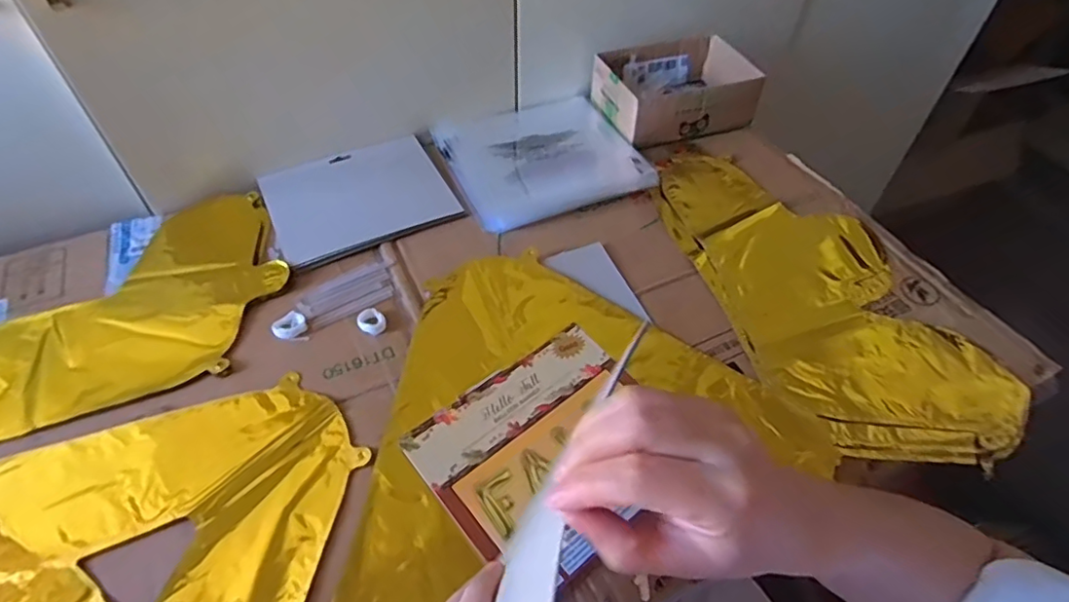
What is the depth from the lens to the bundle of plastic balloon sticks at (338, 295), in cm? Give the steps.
Opposite edges: (295, 309), (387, 268)
Real span parallel to the image plane ≈ 9.9 cm
Span in pixels = √((387 - 295)² + (309 - 268)²) = 101 px
Focal length ≈ 590 px
Distance = focal length · real span / span in pixels = 590 · 9.9 / 101 = 57.8 cm
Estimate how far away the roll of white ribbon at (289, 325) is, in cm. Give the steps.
Opposite edges: (275, 336), (305, 316)
Real span parallel to the image plane ≈ 3.4 cm
Span in pixels = √((305 - 275)² + (336 - 316)²) = 36 px
Distance = focal length · real span / span in pixels = 590 · 3.4 / 36 = 55.7 cm
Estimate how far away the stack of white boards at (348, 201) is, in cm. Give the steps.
Opposite edges: (273, 244), (452, 189)
Real span parallel to the image plane ≈ 20.9 cm
Span in pixels = √((452 - 273)² + (244 - 189)²) = 187 px
Distance = focal length · real span / span in pixels = 590 · 20.9 / 187 = 65.9 cm
